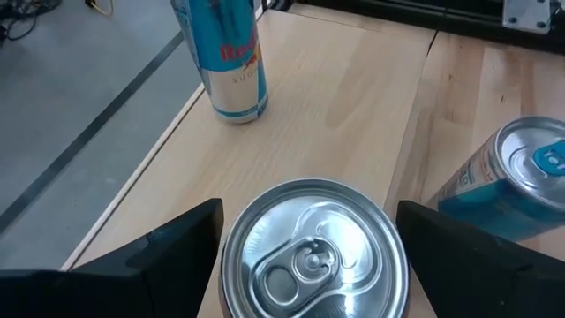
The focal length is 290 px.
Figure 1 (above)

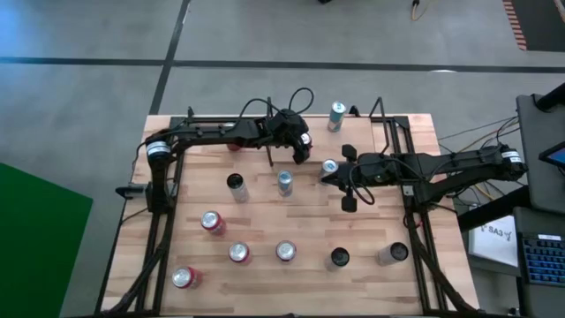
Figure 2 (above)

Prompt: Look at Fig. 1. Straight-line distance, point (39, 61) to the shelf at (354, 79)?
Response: 213.1 centimeters

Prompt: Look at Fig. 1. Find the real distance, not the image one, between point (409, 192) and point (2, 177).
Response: Around 172.3 centimeters, point to point.

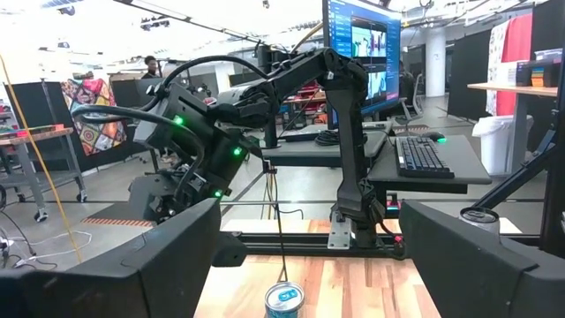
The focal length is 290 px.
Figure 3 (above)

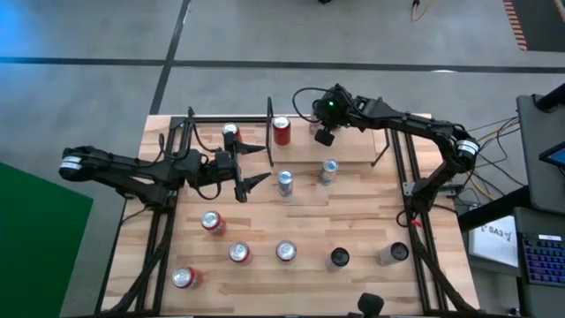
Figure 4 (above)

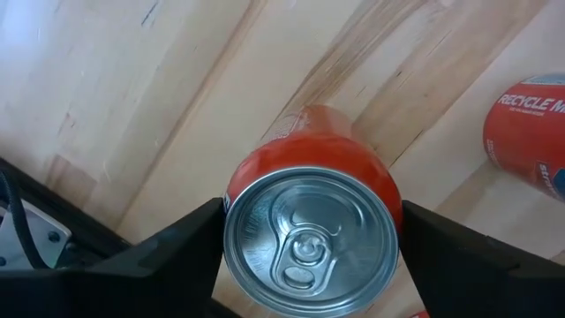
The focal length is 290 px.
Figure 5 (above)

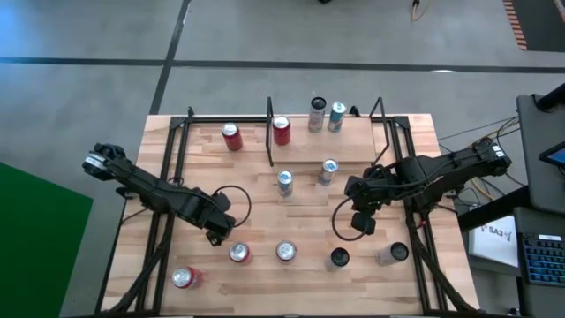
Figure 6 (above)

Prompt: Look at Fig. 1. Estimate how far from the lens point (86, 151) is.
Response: Around 133.3 centimeters.

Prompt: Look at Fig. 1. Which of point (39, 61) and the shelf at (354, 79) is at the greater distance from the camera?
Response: Point (39, 61) sits farther back.

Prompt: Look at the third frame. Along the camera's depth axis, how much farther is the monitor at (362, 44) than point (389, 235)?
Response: Estimated 37.3 centimeters.

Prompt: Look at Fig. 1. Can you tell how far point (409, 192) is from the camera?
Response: The depth is 27.1 centimeters.

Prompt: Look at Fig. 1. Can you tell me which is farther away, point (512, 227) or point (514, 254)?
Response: My answer is point (512, 227).

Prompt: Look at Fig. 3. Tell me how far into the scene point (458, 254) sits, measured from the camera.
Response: Depth: 7.6 centimeters.

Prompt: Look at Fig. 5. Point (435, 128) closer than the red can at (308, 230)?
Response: No.

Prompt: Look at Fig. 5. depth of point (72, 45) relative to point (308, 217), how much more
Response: 11.0 centimeters behind.

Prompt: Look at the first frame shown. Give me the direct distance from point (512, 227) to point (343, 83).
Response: 18.7 centimeters or so.

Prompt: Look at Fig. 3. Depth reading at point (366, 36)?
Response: 105.8 centimeters.

